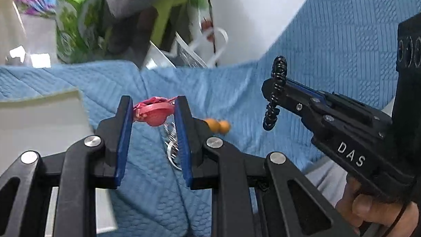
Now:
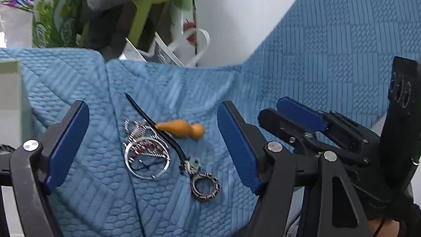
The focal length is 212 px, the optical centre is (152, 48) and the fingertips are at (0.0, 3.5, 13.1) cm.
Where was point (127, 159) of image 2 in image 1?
[170, 156]
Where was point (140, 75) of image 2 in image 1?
[172, 81]
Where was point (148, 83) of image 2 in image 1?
[180, 88]
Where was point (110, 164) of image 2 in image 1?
[157, 161]
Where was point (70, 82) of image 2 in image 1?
[113, 94]
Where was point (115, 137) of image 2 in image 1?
[158, 138]
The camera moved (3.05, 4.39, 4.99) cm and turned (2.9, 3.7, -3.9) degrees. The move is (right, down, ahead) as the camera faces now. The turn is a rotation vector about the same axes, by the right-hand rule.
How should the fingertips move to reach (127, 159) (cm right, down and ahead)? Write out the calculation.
In image 1: (170, 156)
Lens distortion: too large to triangulate
Depth ≈ 26.1 cm
Right of the camera ≈ -3.4 cm
Down from the camera ≈ 15.3 cm
From the fingertips = (right, down, depth) - fingertips = (-3.4, 15.3, 26.1) - (0.0, 3.5, 13.1) = (-3.4, 11.8, 13.0) cm
Between the fingers? no
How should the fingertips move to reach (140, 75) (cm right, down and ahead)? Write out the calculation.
In image 1: (172, 81)
Lens distortion: small
Corrected for the turn = (172, 81) rotated by (-2.9, -3.7, 3.9) degrees = (156, 93)
Disparity in y = 93 - 75 = 18 px
Pixels from centre = 93 - 48 = 45 px
Depth = (focal length * move down - pixels from centre * move ahead) / disparity = (212 * 4.39 - 45 * 4.99) / 18 = (930.68 - 224.55) / 18 = 706.13 / 18 = 39.2 cm
Right of the camera = (x - centre x) * depth / focal length = (140 - 152) * 39.2 / 212 = -2.2 cm
Down from the camera = (y - centre y) * depth / focal length = (75 - 48) * 39.2 / 212 = 5.0 cm
From the fingertips = (right, down, depth) - fingertips = (-2.2, 5.0, 39.2) - (0.0, 3.5, 13.1) = (-2.2, 1.5, 26.1) cm
Between the fingers? no
